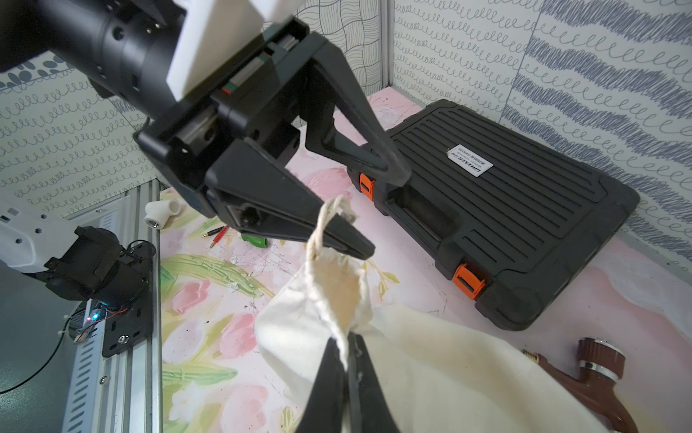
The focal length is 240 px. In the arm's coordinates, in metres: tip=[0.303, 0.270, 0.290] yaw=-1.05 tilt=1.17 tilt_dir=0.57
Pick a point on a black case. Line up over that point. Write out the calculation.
Black case: at (524, 221)
Spot straight below the gripper: (344, 349)
Offset right in the picture ≈ 0.233 m
Offset up in the picture ≈ 0.188 m
Picture right, in the arm's axes = (cos(yaw), sin(yaw)) = (cos(-1.05), sin(-1.05)) = (0.498, -0.867)
Picture up, in the arm's axes = (-sin(yaw), cos(yaw)) = (0.867, 0.498)
Move = offset right × picture right + offset up × picture up = 0.233 × (0.498, -0.867) + 0.188 × (0.867, 0.498) = (0.279, -0.108) m
Target = tip + move = (0.303, 0.270) + (0.279, -0.108) = (0.582, 0.162) m
Length of the move = √(0.279² + (-0.108)²) = 0.299 m
Lined up before moving (within 0.02 m)? 0.299 ≥ 0.02, so no
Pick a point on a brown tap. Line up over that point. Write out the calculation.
Brown tap: at (599, 357)
Spot straight below the gripper: (344, 349)
Offset right in the picture ≈ 0.270 m
Offset up in the picture ≈ 0.041 m, after correcting for the viewing angle (in raw pixels, the point is below the landing spot)
Picture right, in the arm's axes = (cos(yaw), sin(yaw)) = (cos(-1.05), sin(-1.05)) = (0.498, -0.867)
Picture up, in the arm's axes = (-sin(yaw), cos(yaw)) = (0.867, 0.498)
Move = offset right × picture right + offset up × picture up = 0.270 × (0.498, -0.867) + 0.041 × (0.867, 0.498) = (0.170, -0.214) m
Target = tip + move = (0.303, 0.270) + (0.170, -0.214) = (0.473, 0.056) m
Length of the move = √(0.170² + (-0.214)²) = 0.273 m
Lined up before moving (within 0.02 m)? 0.273 ≥ 0.02, so no
